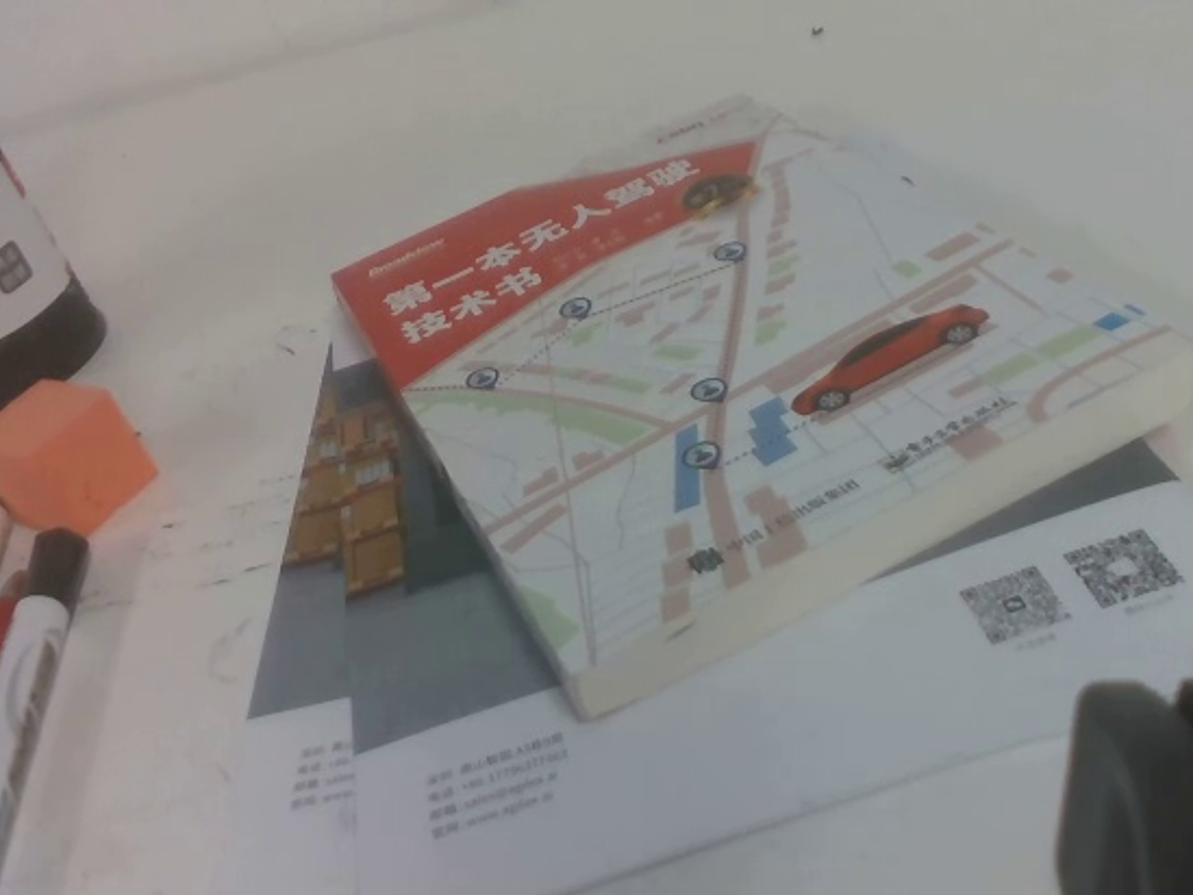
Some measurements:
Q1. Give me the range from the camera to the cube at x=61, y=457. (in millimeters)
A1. I'd estimate 425mm.

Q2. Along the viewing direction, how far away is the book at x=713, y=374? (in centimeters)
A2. Approximately 39.3cm.

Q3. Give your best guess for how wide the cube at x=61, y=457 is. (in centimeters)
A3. It measures about 4.6cm.

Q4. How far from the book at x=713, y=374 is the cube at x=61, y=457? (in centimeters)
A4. About 21.1cm.

